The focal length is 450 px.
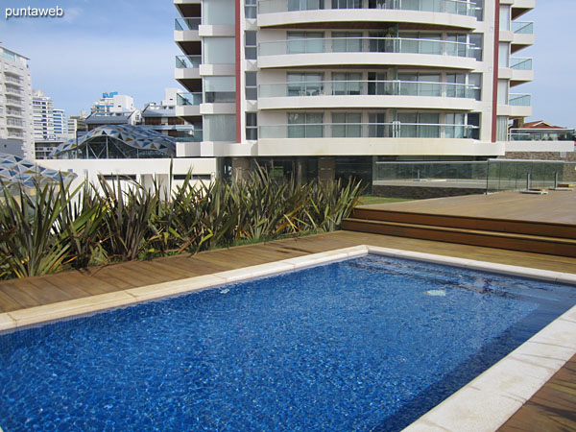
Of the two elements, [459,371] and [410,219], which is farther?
[410,219]

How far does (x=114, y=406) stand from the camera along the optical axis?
317 centimetres

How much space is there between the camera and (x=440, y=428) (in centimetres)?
253

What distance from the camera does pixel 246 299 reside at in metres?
5.55

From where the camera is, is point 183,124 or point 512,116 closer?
point 512,116

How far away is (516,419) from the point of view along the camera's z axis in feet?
8.60

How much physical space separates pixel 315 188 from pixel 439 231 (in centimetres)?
300

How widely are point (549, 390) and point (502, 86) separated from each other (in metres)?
34.1

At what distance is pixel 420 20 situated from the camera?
25656 millimetres

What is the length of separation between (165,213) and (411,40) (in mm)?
22972

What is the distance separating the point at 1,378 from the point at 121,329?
117 centimetres

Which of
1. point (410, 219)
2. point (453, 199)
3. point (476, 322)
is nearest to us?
point (476, 322)

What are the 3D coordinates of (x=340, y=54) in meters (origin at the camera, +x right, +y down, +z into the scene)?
(2.98, -9.20, 25.62)

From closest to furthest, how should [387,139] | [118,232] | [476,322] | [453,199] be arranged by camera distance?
1. [476,322]
2. [118,232]
3. [453,199]
4. [387,139]

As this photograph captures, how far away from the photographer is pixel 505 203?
12.3 m

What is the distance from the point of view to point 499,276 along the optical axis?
6.40 m

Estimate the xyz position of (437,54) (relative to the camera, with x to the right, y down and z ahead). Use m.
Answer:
(8.71, -9.43, 26.28)

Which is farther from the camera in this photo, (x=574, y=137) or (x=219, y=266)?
(x=574, y=137)

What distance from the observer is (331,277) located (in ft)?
21.7

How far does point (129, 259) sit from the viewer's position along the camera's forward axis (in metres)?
6.95

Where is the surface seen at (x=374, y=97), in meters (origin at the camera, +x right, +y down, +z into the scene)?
(4.99, -6.81, 25.88)

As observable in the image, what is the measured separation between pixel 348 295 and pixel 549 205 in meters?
8.20

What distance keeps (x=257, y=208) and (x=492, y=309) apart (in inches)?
190
